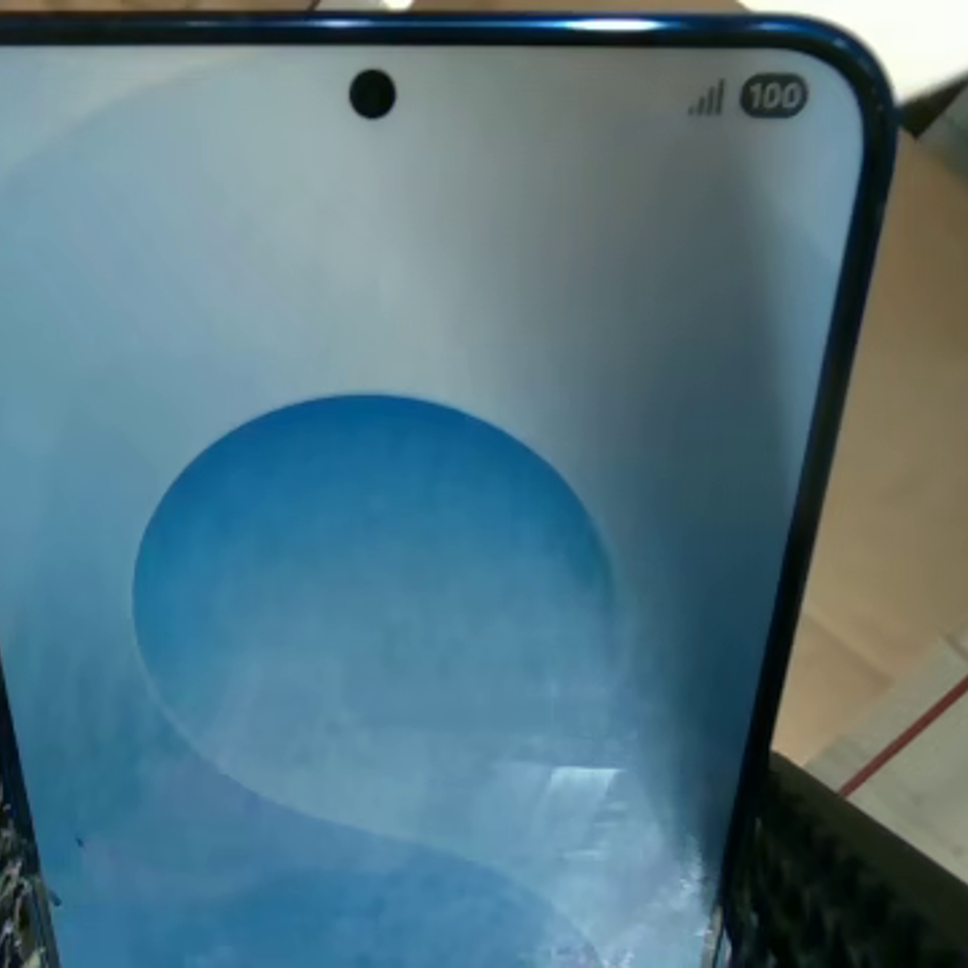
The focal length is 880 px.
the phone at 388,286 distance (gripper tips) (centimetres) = 5.6
